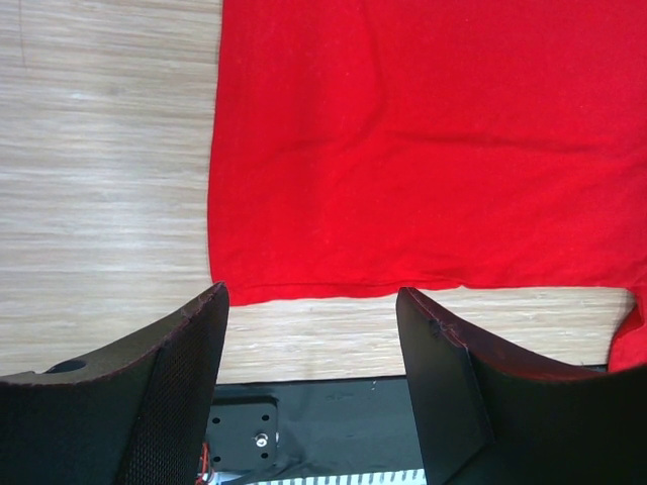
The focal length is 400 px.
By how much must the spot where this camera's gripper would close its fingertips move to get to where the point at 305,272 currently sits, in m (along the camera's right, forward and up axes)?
(-0.011, 0.157, -0.003)

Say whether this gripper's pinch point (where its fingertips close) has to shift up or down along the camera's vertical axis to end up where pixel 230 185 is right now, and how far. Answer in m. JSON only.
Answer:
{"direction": "up", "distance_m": 0.060}

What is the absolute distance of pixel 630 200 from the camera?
1.104ft

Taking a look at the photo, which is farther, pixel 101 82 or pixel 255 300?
pixel 255 300

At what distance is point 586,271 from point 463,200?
0.474ft

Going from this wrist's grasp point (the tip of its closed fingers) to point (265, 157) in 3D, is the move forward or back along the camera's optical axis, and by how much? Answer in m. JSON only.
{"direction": "forward", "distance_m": 0.125}

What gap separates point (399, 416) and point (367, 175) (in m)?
0.225

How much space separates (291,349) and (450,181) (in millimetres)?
184

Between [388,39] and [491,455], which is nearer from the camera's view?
[491,455]

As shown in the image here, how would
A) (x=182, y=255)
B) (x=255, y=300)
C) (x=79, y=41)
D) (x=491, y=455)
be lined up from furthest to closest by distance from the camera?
(x=255, y=300) → (x=182, y=255) → (x=79, y=41) → (x=491, y=455)

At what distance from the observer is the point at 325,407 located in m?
0.347

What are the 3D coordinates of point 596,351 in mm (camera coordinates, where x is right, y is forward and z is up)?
(268, 385, -104)

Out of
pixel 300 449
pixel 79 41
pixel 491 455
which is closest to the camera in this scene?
pixel 491 455

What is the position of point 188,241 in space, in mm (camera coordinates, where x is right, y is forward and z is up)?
(-97, 284, 2)

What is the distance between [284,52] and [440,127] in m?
0.122

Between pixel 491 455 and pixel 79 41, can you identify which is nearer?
pixel 491 455

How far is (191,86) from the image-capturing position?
253 millimetres

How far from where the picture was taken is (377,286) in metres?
0.321

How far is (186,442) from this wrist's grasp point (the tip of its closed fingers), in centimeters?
6.6

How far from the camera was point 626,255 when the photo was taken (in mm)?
353

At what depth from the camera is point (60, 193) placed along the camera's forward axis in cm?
25.9

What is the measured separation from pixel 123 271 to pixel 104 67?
0.135 m

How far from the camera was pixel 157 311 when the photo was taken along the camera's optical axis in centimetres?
29.6

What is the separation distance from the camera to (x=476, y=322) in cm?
35.0

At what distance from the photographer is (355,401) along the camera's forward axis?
35.1cm

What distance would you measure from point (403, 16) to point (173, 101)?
6.38 inches

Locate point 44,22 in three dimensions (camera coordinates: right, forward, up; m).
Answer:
(-0.163, 0.230, 0.130)
